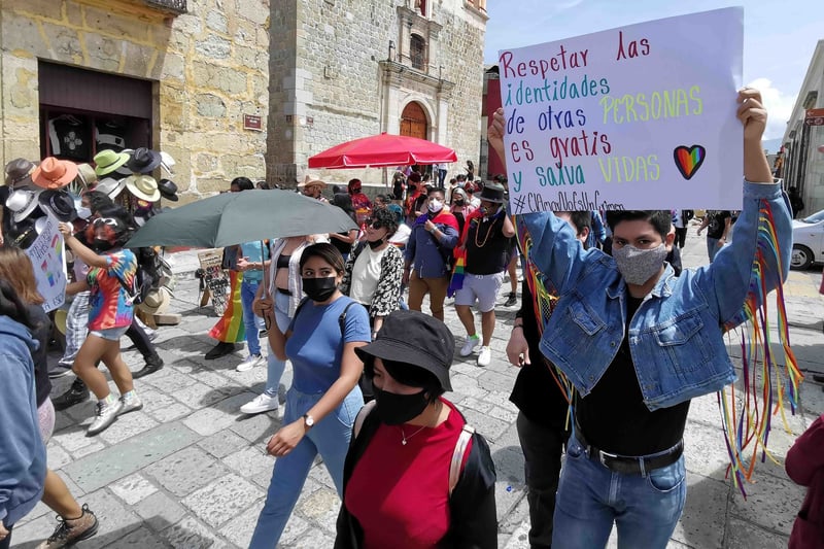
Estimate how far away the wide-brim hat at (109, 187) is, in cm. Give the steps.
Endpoints: (94, 187), (124, 187)
Physical span ≈ 37.1 cm
Apparent span = 124 - 94 = 30 px
Focal length ≈ 520 px
Distance from the camera = focal length · physical span / apparent span = 520 · 37.1 / 30 = 643.1 cm
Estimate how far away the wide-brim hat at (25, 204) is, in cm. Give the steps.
Endpoints: (5, 204), (39, 204)
Physical span ≈ 29.2 cm
Apparent span = 39 - 5 = 34 px
Distance from the camera = focal length · physical span / apparent span = 520 · 29.2 / 34 = 446.6 cm
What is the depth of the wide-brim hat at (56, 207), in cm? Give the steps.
Endpoints: (43, 190), (75, 218)
Physical span ≈ 35.2 cm
Apparent span = √((75 - 43)² + (218 - 190)²) = 43 px
Distance from the camera = focal length · physical span / apparent span = 520 · 35.2 / 43 = 425.7 cm
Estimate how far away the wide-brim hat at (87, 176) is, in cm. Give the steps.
Endpoints: (81, 163), (92, 188)
Physical span ≈ 36.0 cm
Apparent span = √((92 - 81)² + (188 - 163)²) = 27 px
Distance from the camera = focal length · physical span / apparent span = 520 · 36.0 / 27 = 693.3 cm
